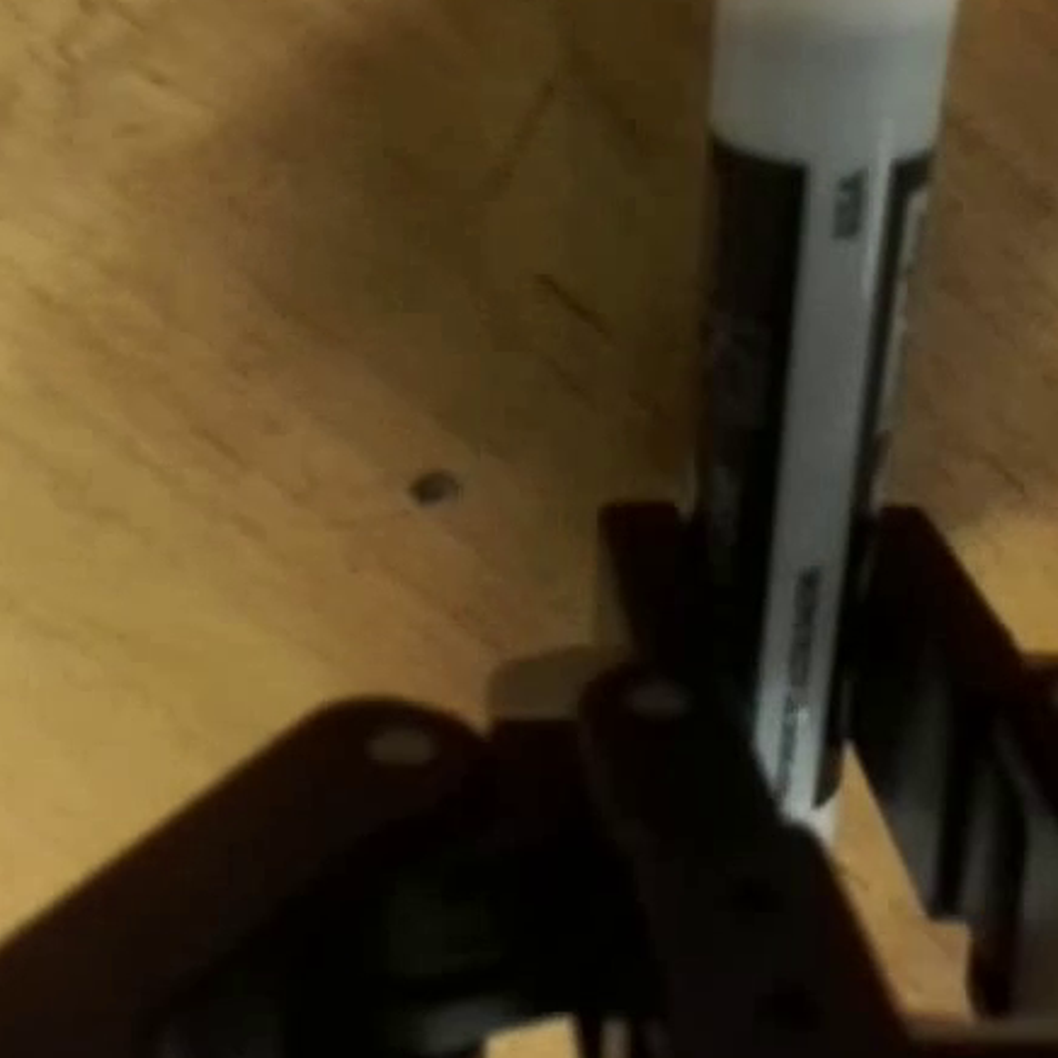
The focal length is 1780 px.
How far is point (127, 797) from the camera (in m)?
0.197
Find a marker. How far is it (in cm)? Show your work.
Location: (821, 297)
Edges: (706, 355), (899, 373)
Size in pixels = √((899 - 706)² + (373 - 355)²) = 194 px
Real size ≈ 1.6 cm
Depth = focal length × real size / size in pixels = 1780 × 1.6 / 194 = 14.7 cm
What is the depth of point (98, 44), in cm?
15.7
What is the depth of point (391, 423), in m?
0.176
